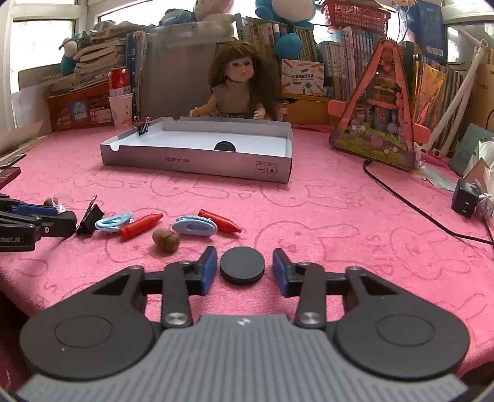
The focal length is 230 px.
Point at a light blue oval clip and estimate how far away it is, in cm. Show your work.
Position in the image: (189, 224)
Edges: (174, 223), (217, 227)
Size in pixels = √((217 - 174)² + (227 - 223)²) = 43 px
Real size ≈ 3.8 cm
Depth = focal length · real size / size in pixels = 230 · 3.8 / 43 = 20.3 cm
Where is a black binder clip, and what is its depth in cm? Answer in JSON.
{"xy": [93, 214], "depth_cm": 19.6}
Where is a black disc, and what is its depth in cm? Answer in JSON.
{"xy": [242, 264], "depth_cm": 16.3}
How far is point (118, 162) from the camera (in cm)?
32.5
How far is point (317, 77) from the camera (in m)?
0.543
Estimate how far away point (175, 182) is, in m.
0.287
